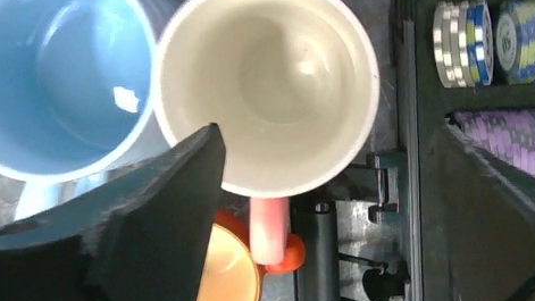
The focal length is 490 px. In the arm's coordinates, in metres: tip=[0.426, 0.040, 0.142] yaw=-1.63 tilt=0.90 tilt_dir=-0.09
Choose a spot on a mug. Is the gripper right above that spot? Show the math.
Mug: at (266, 69)
Going straight down, the gripper lands at: (324, 123)
Offset right in the picture ≈ -0.024 m
Offset up in the picture ≈ 0.023 m
Picture right, in the arm's axes = (cos(yaw), sin(yaw)) = (cos(-1.63), sin(-1.63)) = (-0.059, -0.998)
Picture up, in the arm's axes = (-sin(yaw), cos(yaw)) = (0.998, -0.059)
Move = offset right × picture right + offset up × picture up = -0.024 × (-0.059, -0.998) + 0.023 × (0.998, -0.059) = (0.024, 0.023) m
Goal = tip + move = (0.426, 0.040) + (0.024, 0.023) = (0.450, 0.063) m
Distance to move = √(0.024² + 0.023²) = 0.033 m
Lined up (within 0.02 m)? 0.033 ≥ 0.02, so no
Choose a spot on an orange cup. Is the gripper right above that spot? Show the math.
Orange cup: at (230, 291)
Going straight down, the gripper lands at: (324, 123)
Offset right in the picture ≈ -0.043 m
Offset up in the picture ≈ -0.080 m
Picture right, in the arm's axes = (cos(yaw), sin(yaw)) = (cos(-1.63), sin(-1.63)) = (-0.059, -0.998)
Picture up, in the arm's axes = (-sin(yaw), cos(yaw)) = (0.998, -0.059)
Move = offset right × picture right + offset up × picture up = -0.043 × (-0.059, -0.998) + (-0.080) × (0.998, -0.059) = (-0.077, 0.048) m
Goal = tip + move = (0.426, 0.040) + (-0.077, 0.048) = (0.349, 0.088) m
Distance to move = √((-0.077)² + 0.048²) = 0.091 m
Lined up (within 0.02 m)? 0.091 ≥ 0.02, so no
